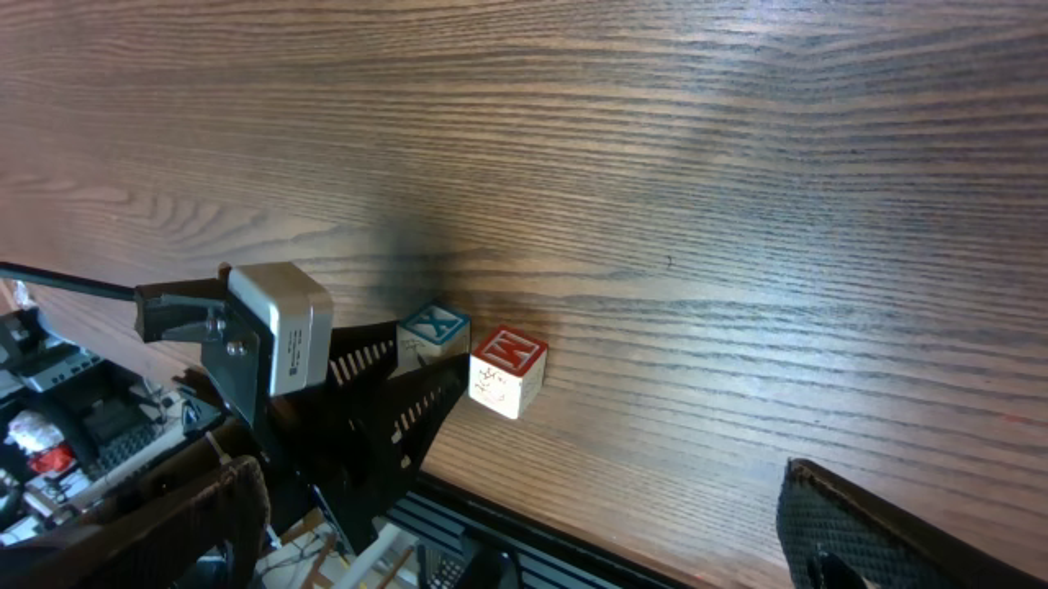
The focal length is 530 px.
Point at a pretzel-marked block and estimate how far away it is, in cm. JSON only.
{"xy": [434, 329], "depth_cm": 29.0}
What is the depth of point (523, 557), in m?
0.358
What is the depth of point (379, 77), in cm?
24.9
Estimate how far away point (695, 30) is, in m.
0.174
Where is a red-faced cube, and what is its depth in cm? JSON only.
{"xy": [508, 360], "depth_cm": 26.4}
